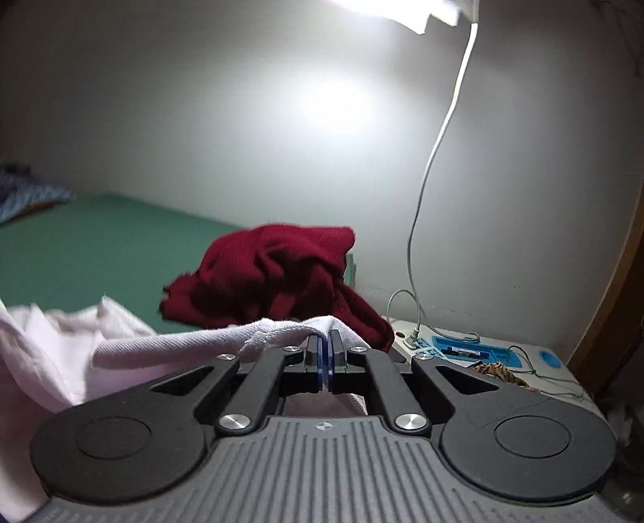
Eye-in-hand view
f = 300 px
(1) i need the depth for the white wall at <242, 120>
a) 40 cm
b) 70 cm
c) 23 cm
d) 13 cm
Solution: b) 70 cm
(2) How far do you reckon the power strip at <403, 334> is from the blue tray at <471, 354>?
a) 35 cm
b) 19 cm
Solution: b) 19 cm
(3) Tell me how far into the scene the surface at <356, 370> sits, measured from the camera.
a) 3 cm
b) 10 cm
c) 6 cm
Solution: b) 10 cm
